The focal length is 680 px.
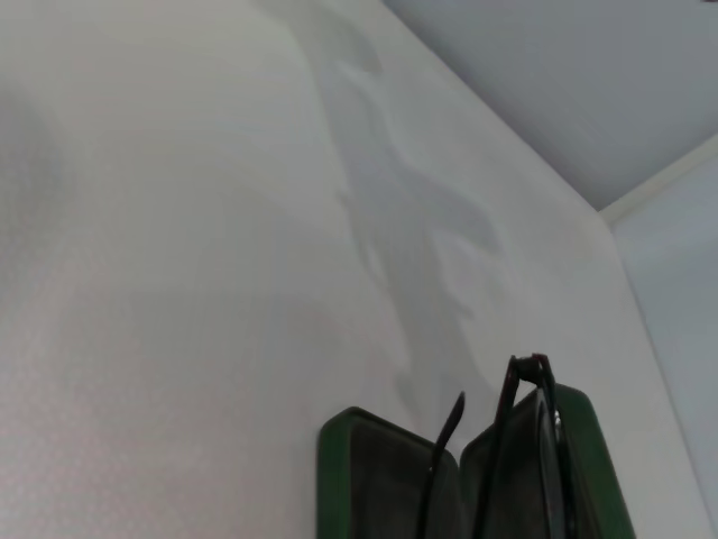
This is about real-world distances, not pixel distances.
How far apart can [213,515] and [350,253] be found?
127 millimetres

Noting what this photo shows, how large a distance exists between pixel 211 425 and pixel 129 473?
28mm

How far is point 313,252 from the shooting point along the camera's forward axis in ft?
0.853

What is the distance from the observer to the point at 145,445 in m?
0.173

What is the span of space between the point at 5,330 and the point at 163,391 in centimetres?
4.2

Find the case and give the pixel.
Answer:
(362, 478)

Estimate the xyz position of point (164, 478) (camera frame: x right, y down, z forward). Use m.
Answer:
(-0.051, 0.052, 0.172)

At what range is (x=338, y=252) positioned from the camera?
0.890ft

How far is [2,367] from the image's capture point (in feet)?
0.519

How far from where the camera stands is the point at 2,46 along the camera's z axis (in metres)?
0.204

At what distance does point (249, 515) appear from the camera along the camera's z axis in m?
0.184

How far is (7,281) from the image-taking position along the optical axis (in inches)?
6.65

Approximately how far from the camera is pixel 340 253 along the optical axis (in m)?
0.272

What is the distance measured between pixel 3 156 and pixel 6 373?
0.063m

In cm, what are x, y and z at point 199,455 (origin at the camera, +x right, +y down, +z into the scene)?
(-4.5, 4.9, 18.2)
